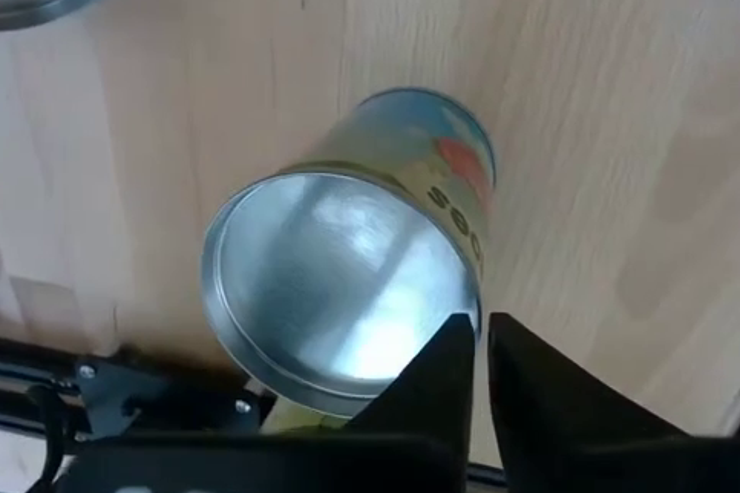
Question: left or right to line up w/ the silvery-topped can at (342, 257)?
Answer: left

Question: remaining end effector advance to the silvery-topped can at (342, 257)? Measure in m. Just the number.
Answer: 0.019

